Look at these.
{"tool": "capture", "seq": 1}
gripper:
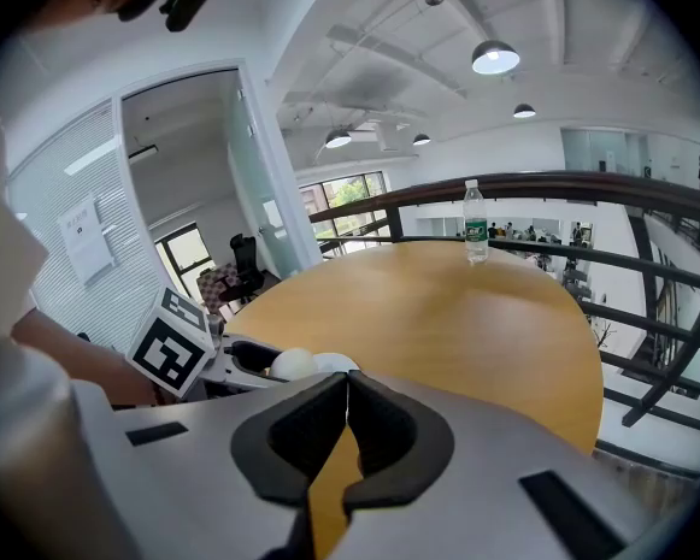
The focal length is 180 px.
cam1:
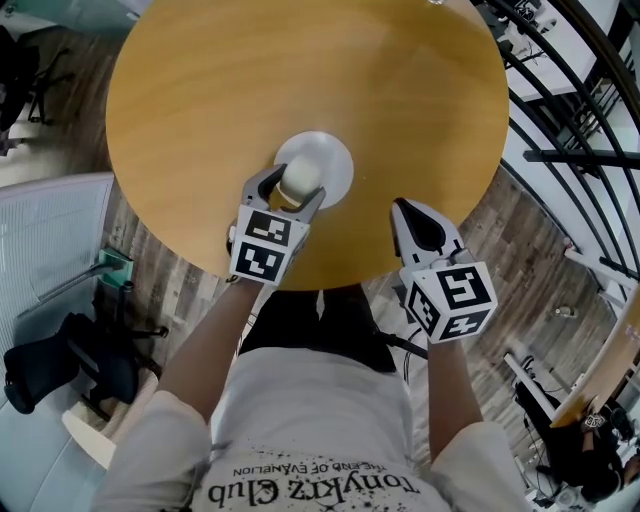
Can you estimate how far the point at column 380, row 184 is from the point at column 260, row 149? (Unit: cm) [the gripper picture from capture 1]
About 626.9 cm
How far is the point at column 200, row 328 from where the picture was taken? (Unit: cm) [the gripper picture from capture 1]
About 14.4 cm
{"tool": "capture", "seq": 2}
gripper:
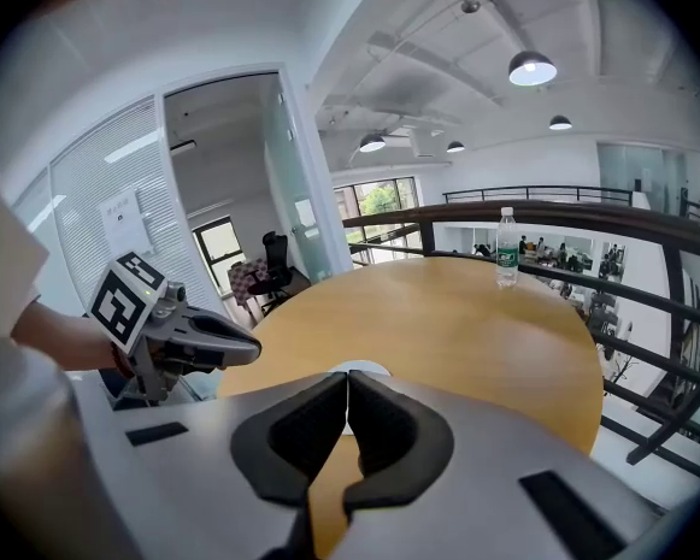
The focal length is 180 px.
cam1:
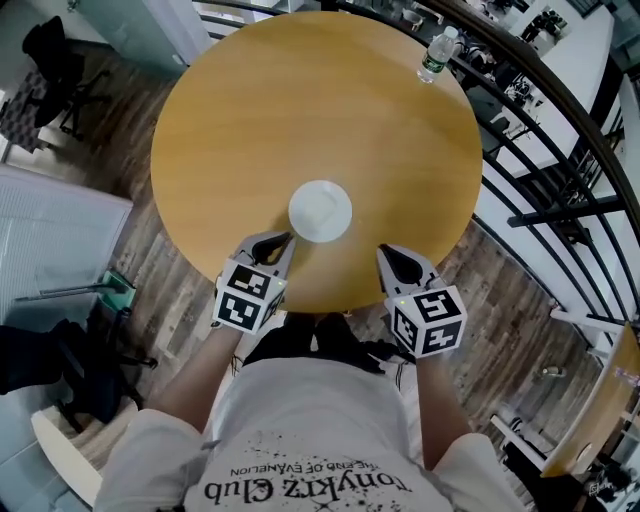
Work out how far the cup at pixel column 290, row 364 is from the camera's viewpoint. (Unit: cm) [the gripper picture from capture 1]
About 22.5 cm
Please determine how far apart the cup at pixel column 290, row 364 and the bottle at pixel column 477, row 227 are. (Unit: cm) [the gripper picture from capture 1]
About 53.1 cm
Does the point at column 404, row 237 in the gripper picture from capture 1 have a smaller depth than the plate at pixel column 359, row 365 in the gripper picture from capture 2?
Nope
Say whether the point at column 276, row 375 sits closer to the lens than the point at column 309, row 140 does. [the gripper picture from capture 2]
Yep
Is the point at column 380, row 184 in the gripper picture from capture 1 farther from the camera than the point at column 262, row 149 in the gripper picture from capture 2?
Yep
